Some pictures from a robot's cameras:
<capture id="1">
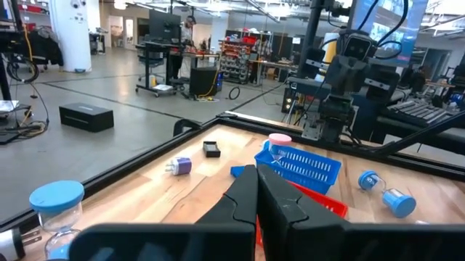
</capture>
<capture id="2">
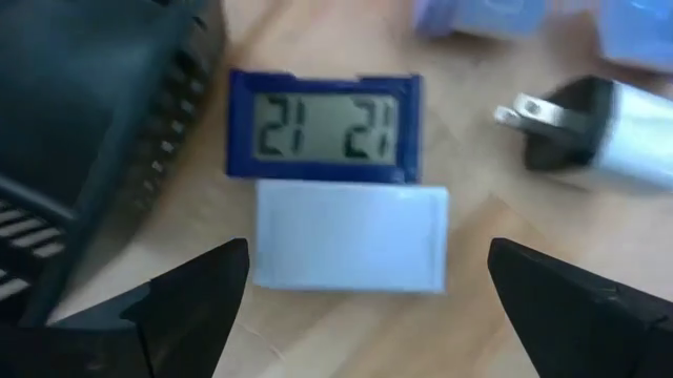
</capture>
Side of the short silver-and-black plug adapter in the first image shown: left.
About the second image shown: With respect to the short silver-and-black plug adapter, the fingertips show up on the left side of the frame.
